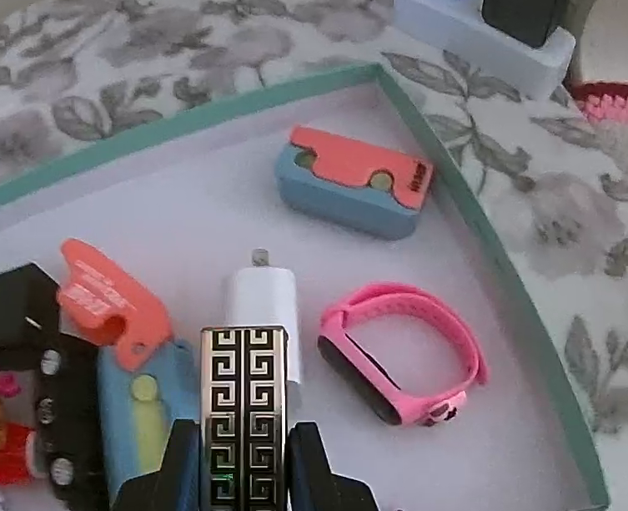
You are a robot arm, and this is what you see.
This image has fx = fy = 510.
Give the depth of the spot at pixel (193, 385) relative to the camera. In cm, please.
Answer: It's 18.5 centimeters away.
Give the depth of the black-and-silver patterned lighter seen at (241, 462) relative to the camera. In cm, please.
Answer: It's 10.8 centimeters away.
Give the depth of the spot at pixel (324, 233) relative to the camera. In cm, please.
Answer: It's 23.7 centimeters away.
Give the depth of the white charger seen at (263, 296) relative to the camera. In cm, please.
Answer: It's 17.5 centimeters away.
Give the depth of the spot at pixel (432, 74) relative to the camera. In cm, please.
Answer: It's 29.4 centimeters away.
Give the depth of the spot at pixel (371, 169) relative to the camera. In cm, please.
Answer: It's 23.0 centimeters away.
